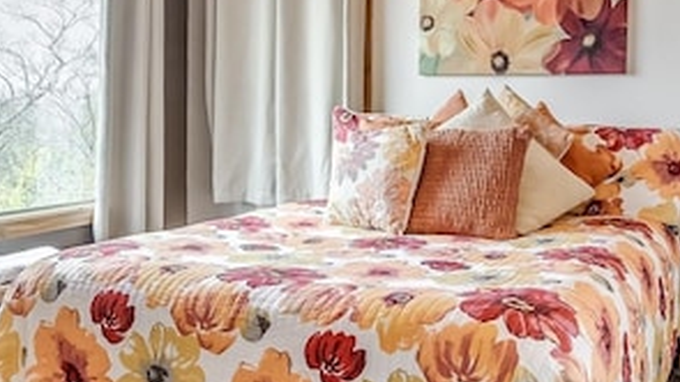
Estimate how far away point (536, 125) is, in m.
3.11
